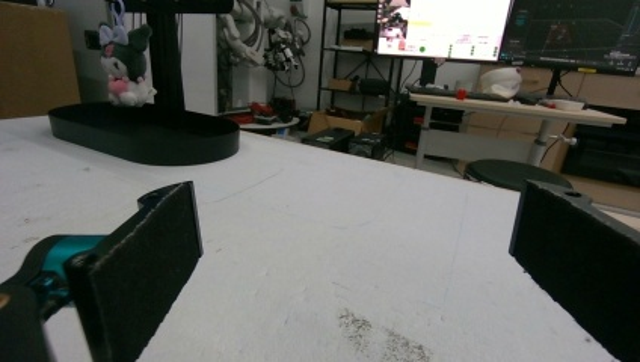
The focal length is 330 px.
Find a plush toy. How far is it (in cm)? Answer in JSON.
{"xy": [123, 59], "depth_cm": 48.9}
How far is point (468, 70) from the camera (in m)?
2.996
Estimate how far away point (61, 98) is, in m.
1.810
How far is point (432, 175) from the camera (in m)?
0.410
